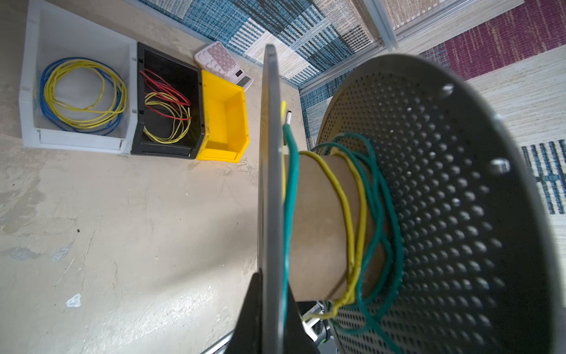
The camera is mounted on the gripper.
depth of the yellow bin at <226, 123> (millimetres): 555
distance camera to the spot at <444, 49> (millimetres): 602
more distant: the black bin at <171, 70> or the pink calculator at <224, 64>: pink calculator
the spot at <233, 63> vs the spot at <44, 324> farther: spot at <233, 63>
